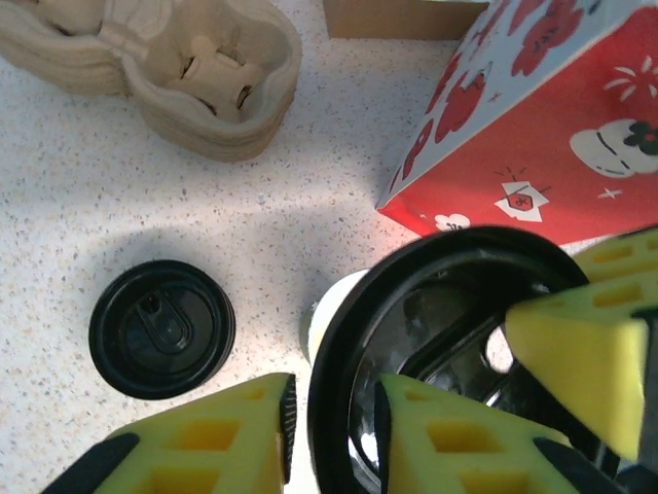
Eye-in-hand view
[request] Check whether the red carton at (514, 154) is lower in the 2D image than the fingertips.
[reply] no
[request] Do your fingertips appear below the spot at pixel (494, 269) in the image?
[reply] yes
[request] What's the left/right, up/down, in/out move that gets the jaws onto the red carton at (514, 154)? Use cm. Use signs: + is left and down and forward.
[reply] (-9.7, -1.9, 15.0)
